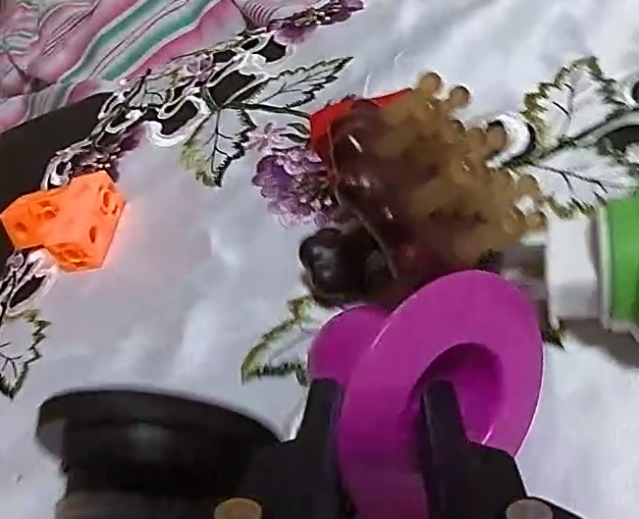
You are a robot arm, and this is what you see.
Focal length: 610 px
Q: What distance is point <504, 236> from the camera at?
A: 140 millimeters
Q: Along the viewing direction, how far away is point <119, 441>?
A: 118 millimeters
Q: does point <275, 396> exceed 300 millimeters in distance from the camera
Answer yes or no.
A: no
Q: What distance separates point <397, 326> from the camera?
A: 110 millimeters
Q: Using depth, how far is point <51, 493> from point <397, 326>?
A: 129 millimeters
Q: In this picture, how far from the camera is point <459, 341>?
A: 115 millimeters
Q: Point <166, 116> vs point <51, 493>, which is nearer the lens?
A: point <51, 493>
Q: Distance between point <275, 396> and point <119, 441> please
A: 57 millimeters
